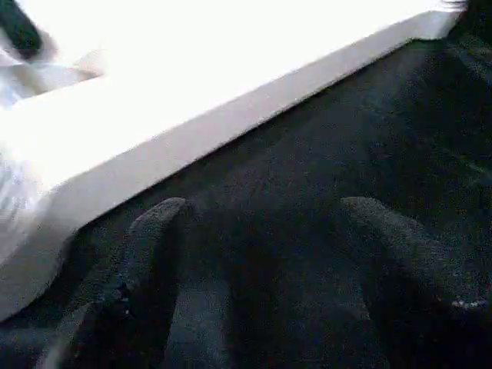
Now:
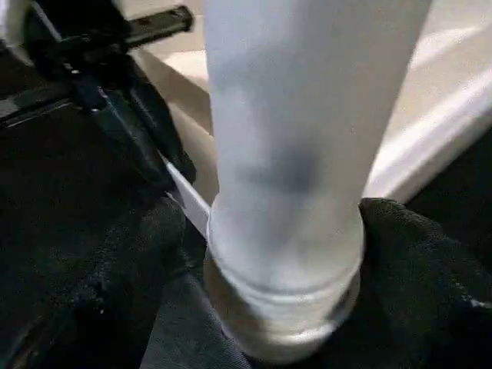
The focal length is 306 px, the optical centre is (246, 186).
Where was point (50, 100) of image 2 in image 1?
out of view
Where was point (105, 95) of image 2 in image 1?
out of view
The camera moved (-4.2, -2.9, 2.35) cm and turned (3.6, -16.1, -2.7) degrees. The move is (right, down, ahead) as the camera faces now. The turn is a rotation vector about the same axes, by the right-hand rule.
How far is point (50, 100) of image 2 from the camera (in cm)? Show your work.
Same point in image 1: out of view, so can't triangulate
Depth ≈ 27.7 cm
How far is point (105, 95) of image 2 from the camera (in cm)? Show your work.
Same point in image 1: out of view, so can't triangulate
Depth ≈ 18.3 cm
